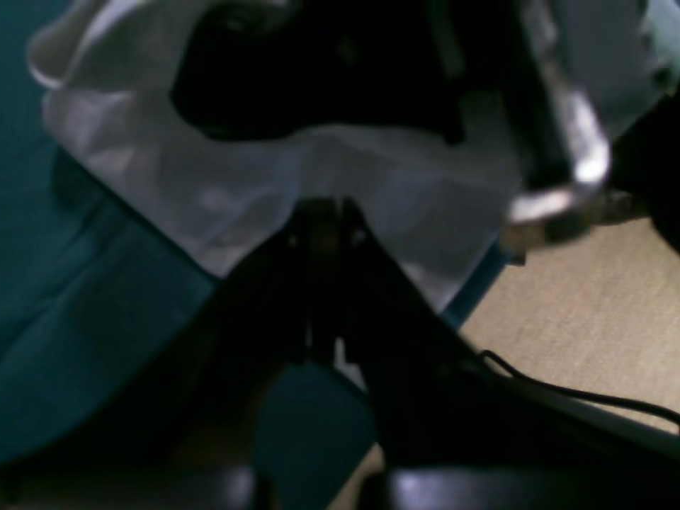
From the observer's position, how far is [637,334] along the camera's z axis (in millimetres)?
1026

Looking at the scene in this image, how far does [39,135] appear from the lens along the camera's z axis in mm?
198

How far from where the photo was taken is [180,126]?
0.632 feet

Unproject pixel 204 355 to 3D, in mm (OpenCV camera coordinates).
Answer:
(-23, 17, 63)

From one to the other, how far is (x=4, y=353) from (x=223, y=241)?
0.122m

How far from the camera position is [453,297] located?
0.194 meters

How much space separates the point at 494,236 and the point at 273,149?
0.122m

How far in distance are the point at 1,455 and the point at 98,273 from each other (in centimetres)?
9.9

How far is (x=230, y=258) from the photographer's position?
193mm

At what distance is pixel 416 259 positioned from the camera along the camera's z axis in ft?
0.637

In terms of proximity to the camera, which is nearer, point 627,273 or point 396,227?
point 396,227

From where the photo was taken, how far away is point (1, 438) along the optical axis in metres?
0.178

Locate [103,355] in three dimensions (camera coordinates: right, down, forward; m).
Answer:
(-0.118, 0.050, 0.186)

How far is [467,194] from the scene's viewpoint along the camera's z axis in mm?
201

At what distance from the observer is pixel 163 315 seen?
190 millimetres

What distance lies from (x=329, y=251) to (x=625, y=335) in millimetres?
1207

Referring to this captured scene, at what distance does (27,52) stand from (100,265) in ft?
0.415

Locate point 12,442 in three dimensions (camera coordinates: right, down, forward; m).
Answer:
(-0.160, 0.092, 0.178)

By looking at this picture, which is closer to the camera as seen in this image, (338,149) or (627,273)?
(338,149)

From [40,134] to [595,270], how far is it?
3.900 feet

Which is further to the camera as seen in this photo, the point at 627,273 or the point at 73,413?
the point at 627,273
